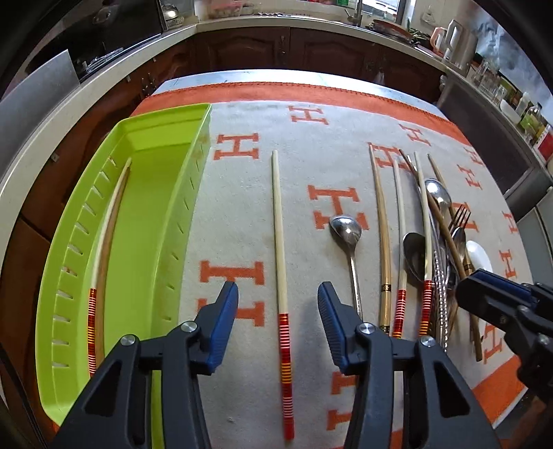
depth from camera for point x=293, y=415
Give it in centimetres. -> 9.8 centimetres
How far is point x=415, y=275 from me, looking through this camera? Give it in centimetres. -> 13.6 centimetres
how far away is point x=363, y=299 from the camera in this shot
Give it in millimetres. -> 137 millimetres
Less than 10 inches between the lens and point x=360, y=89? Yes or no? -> No
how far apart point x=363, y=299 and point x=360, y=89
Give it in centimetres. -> 38.6 centimetres
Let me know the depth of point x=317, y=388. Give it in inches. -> 4.2 inches
